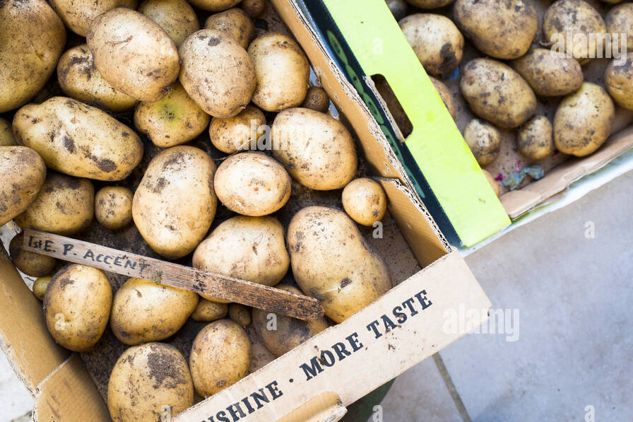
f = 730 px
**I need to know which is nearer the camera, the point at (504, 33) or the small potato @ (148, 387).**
small potato @ (148, 387)

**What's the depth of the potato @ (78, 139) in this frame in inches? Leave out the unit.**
22.3

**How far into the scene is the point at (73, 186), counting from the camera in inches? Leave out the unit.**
23.0

